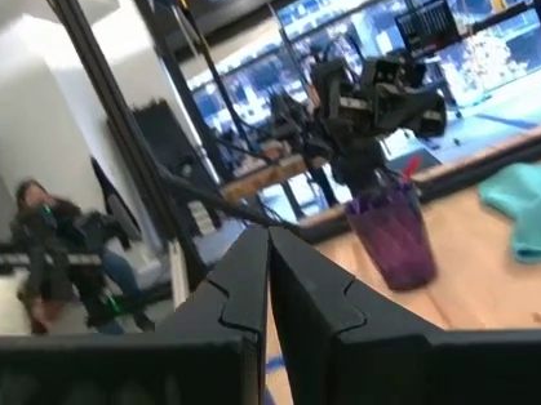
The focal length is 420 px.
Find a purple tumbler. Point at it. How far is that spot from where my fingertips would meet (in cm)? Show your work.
Where the fingertips would meet: pixel (275, 245), depth ≈ 10.9 cm
Purple tumbler: pixel (385, 218), depth ≈ 47.9 cm
Forward = object depth - fingertip depth = 47.9 - 10.9 = 37.0 cm
Right of the fingertips ≈ 16.2 cm
Down from the fingertips ≈ 3.3 cm
Total distance = sqrt(forward^2 + right^2 + down^2) = sqrt(37.0^2 + 16.2^2 + 3.3^2) = 40.5 cm
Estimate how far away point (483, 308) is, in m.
0.414
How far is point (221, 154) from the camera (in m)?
2.298
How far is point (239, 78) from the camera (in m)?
4.432
